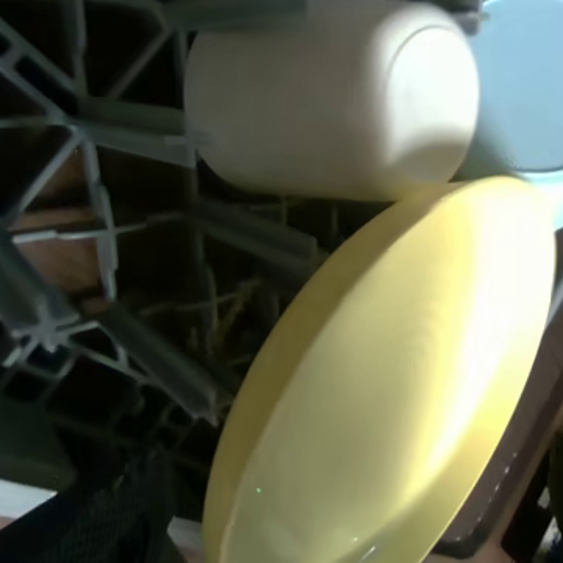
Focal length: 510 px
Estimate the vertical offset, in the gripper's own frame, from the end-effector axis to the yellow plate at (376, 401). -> The up/down offset of the yellow plate at (376, 401) from the tool axis, in the gripper frame, is 0.049 m down.
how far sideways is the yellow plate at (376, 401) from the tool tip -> Relative to the jaws, the side-to-side position of the yellow plate is 0.009 m right.
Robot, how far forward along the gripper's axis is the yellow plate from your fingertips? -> Along where the gripper points, the separation between its tips and the yellow plate is 0.078 m.
